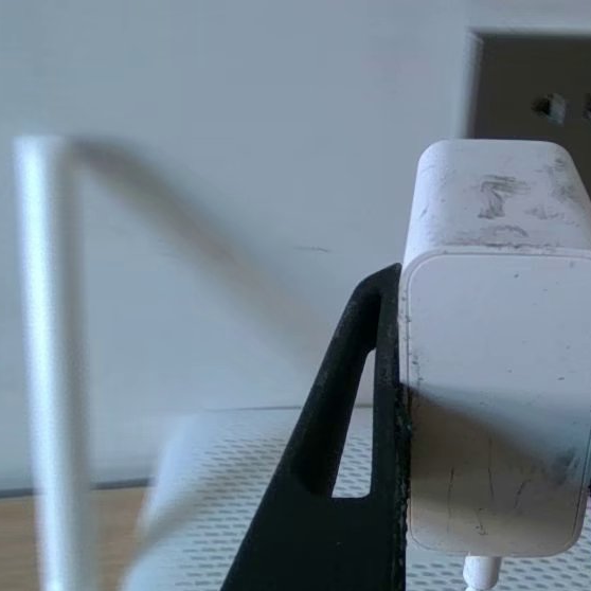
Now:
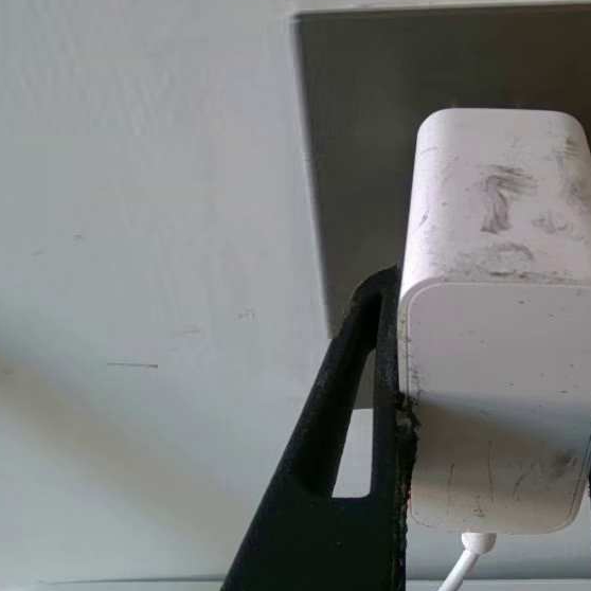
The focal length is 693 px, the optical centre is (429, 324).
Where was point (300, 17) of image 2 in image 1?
[478, 35]
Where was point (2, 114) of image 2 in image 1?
[270, 83]
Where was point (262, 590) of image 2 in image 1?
on the gripper
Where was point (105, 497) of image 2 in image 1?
[275, 345]
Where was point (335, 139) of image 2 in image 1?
[483, 110]
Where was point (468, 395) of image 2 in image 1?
moved
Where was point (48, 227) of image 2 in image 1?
[282, 156]
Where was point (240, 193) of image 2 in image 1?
[410, 139]
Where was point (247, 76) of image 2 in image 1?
[429, 67]
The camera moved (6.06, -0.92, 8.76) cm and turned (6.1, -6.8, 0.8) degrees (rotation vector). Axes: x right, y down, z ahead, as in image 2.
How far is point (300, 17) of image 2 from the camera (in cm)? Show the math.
Match in image 1: (478, 35)
Lens distortion: small
Corrected for the turn = (478, 35) rotated by (-6.1, 6.8, -0.8) degrees = (555, 114)
Shift in x = 555 - 300 = 255 px
Pixels from centre = 555 - 429 = 126 px
Depth = (focal length * move right - pixels from centre * move ahead) / shift = (693 * 6.06 - 126 * 8.76) / 255 = (4199.58 - 1103.76) / 255 = 3095.82 / 255 = 12.1 cm
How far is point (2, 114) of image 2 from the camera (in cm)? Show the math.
Match in image 1: (270, 83)
Lens distortion: small
Corrected for the turn = (270, 83) rotated by (-6.1, 6.8, -0.8) degrees = (355, 168)
Shift in x = 355 - 2 = 353 px
Pixels from centre = 355 - 429 = -74 px
Depth = (focal length * move right - pixels from centre * move ahead) / shift = (693 * 6.06 - (-74) * 8.76) / 353 = (4199.58 - (-648.24)) / 353 = 4847.82 / 353 = 13.7 cm
